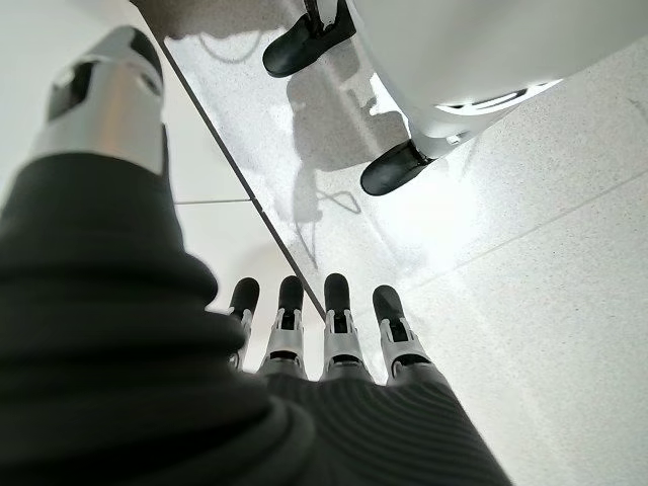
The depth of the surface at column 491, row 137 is 50.6 cm.
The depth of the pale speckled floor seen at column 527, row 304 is 50.4 cm.
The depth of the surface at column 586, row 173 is 48.5 cm.
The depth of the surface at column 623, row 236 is 47.2 cm.
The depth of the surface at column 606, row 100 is 48.5 cm.
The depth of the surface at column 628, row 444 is 48.1 cm.
